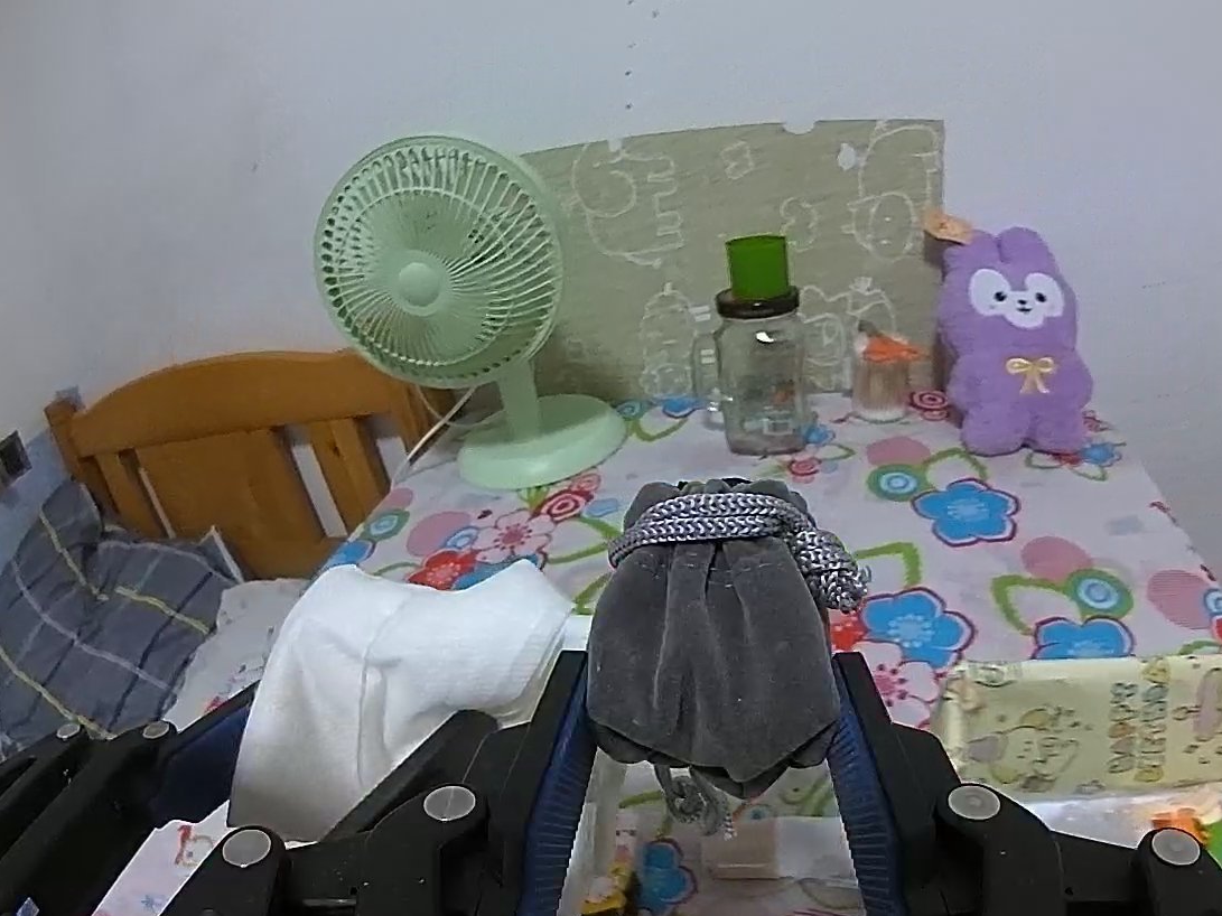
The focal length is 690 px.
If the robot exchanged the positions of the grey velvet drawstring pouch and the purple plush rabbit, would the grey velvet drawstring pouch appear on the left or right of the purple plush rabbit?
right

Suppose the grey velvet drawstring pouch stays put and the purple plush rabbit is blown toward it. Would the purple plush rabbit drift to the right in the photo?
no

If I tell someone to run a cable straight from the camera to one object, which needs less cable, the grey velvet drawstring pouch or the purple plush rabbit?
the grey velvet drawstring pouch

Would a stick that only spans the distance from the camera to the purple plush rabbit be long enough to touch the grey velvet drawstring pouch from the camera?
yes

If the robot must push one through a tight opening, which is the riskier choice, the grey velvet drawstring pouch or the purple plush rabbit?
the purple plush rabbit

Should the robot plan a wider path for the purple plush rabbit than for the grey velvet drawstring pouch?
yes

